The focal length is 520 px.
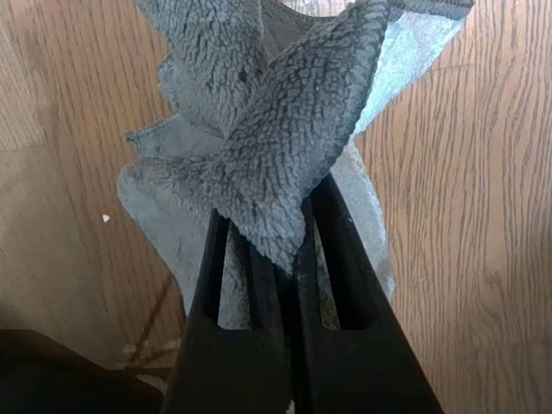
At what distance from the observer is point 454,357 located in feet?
1.978

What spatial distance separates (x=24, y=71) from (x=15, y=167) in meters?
0.091

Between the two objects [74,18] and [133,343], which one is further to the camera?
[133,343]

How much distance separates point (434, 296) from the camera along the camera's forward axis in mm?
562

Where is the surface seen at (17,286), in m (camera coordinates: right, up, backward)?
(-0.267, -0.082, -0.515)

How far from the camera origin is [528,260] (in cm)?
54.5

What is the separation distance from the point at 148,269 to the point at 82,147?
13.8 centimetres

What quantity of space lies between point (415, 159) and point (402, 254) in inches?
4.17

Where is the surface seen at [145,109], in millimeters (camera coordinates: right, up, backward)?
(-114, 83, -440)

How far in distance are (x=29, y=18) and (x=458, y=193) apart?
40.8 centimetres

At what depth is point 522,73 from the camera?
45.2 cm

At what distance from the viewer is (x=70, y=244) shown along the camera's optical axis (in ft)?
1.627

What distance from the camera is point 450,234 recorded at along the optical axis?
52.4cm

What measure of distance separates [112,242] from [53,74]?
0.547ft

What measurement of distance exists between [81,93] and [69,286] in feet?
0.662

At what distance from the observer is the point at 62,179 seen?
46.6 centimetres

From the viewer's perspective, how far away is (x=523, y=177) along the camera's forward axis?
0.498m

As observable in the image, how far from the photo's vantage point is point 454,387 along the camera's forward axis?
0.626 meters

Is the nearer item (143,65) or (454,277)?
(143,65)

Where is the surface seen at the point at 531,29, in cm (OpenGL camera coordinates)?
(20.6, 14.4, -43.5)
